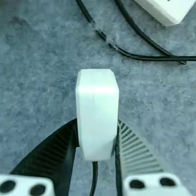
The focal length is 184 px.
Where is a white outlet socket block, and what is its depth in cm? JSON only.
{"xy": [97, 110], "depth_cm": 10.1}
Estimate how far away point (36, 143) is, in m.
0.175
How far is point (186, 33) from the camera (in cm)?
14.6
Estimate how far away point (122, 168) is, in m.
0.085
